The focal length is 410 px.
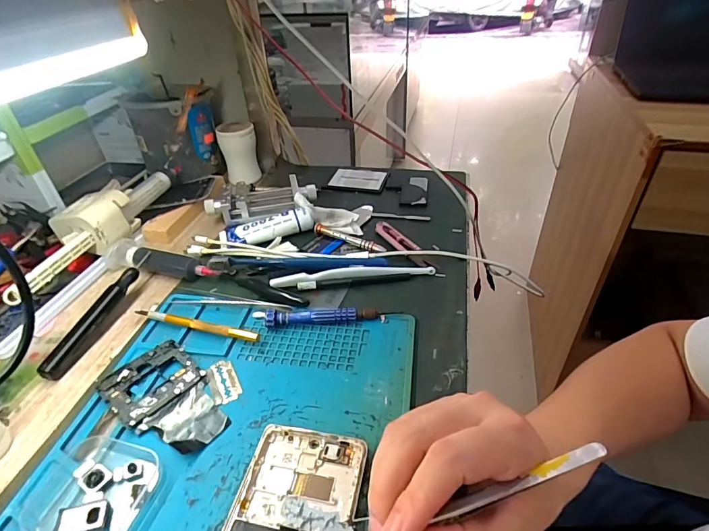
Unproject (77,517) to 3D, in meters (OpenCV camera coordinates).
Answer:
(-0.166, 0.152, 0.245)

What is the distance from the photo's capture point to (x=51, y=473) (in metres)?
0.274

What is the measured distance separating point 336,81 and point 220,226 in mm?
708

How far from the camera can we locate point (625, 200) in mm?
738

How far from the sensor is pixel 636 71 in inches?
31.39

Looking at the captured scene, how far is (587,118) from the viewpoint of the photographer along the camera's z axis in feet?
2.979

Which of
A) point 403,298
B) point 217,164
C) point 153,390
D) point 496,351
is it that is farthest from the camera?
point 496,351

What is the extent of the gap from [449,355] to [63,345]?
1.086 feet

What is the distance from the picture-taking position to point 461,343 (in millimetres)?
349

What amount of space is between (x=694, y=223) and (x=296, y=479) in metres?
0.731

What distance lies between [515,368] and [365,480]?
104.8 cm

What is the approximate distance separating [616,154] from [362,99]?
2.648 ft

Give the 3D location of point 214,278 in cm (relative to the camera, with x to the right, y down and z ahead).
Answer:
(-14.8, 1.4, 43.2)

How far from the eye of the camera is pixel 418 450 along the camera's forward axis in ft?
0.657

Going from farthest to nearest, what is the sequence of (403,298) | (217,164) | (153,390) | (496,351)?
1. (496,351)
2. (217,164)
3. (403,298)
4. (153,390)

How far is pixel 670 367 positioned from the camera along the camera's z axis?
0.336m

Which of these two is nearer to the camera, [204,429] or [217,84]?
[204,429]

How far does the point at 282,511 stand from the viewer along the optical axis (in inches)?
9.83

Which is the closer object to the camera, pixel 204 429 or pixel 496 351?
pixel 204 429

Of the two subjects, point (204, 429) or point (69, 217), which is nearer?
point (204, 429)

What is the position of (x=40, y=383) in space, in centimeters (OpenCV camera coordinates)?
(-26.4, 10.0, 34.4)

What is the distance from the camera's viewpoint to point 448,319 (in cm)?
37.4

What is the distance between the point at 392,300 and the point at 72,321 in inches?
12.38
